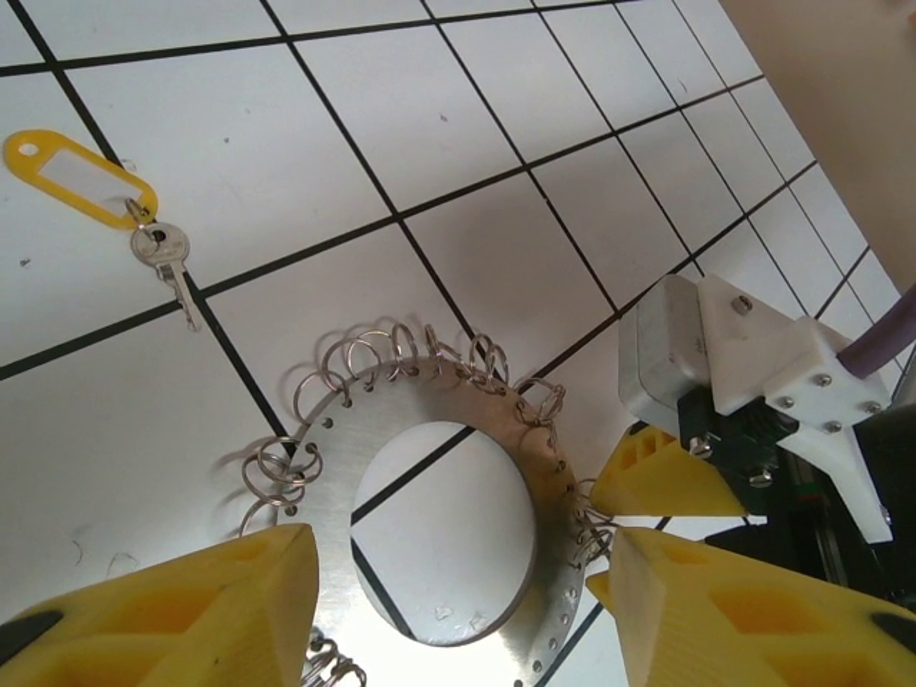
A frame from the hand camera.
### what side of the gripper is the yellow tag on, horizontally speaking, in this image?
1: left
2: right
1: left

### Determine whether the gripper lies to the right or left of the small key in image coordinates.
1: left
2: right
2: right

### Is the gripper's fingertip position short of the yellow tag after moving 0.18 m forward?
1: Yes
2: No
2: No

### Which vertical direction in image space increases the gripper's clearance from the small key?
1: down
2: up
1: down

